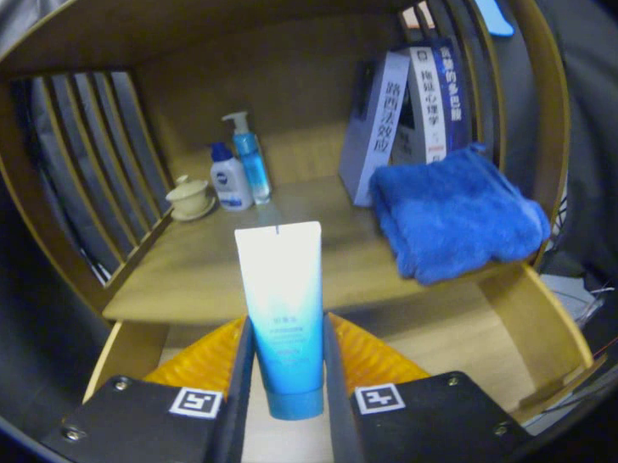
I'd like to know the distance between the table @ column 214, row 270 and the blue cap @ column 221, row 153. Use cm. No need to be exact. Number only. 22
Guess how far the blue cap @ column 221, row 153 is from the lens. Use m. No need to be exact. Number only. 0.42
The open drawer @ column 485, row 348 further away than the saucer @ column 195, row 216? No
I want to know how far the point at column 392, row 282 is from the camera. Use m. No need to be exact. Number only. 0.27
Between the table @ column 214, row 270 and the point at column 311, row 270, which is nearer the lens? point at column 311, row 270
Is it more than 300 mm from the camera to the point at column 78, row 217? Yes
